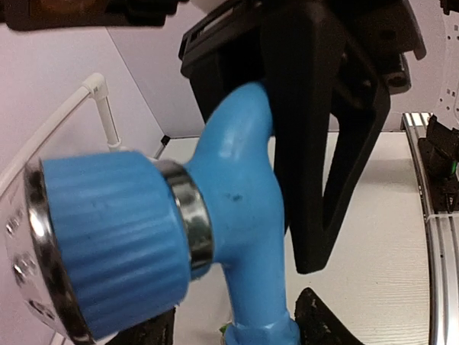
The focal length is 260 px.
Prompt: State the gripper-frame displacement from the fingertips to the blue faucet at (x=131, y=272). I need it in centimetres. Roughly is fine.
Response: 2 centimeters to the left, 5 centimeters up and 3 centimeters back

